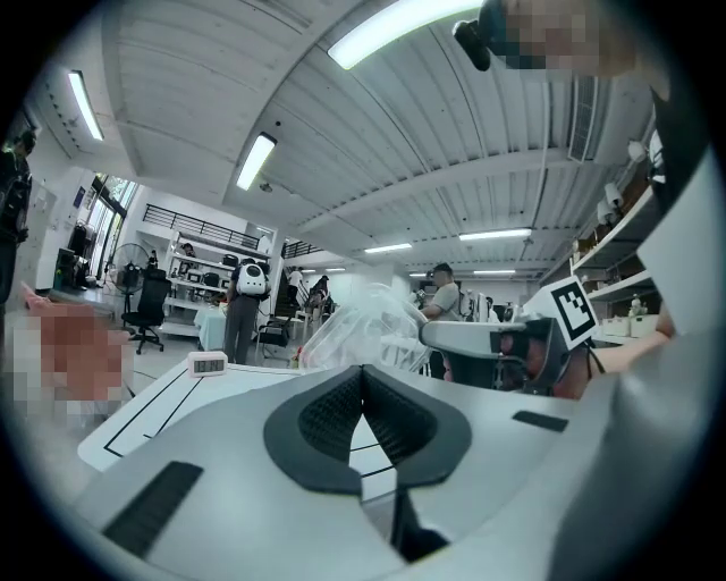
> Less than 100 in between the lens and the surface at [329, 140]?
yes
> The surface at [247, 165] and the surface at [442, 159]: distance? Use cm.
It comes to 230.4 cm.
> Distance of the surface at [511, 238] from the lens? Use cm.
Maybe 289.1 cm.
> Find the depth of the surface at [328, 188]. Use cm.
254.3 cm or so.
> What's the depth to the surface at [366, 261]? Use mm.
The depth is 4684 mm.
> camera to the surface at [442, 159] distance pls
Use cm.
It's about 166.4 cm away.
